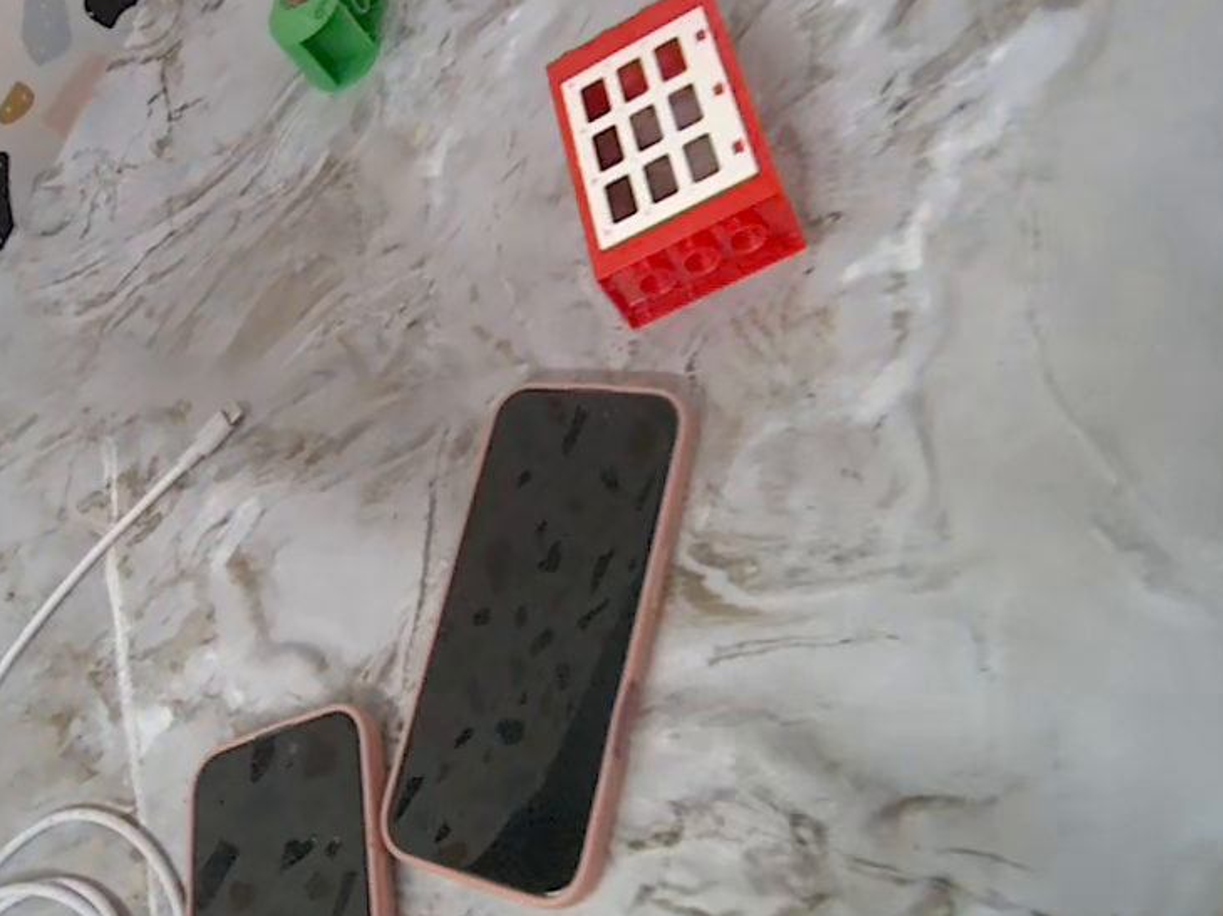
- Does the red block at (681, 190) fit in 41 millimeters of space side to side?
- No.
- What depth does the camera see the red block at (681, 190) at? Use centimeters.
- 35.7 centimeters.
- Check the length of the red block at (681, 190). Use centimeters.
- Approximately 9.8 centimeters.
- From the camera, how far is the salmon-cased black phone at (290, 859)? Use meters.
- About 0.356 meters.
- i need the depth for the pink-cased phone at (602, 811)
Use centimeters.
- The depth is 31.9 centimeters.
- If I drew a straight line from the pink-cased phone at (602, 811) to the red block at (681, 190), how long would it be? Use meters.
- Roughly 0.179 meters in a straight line.
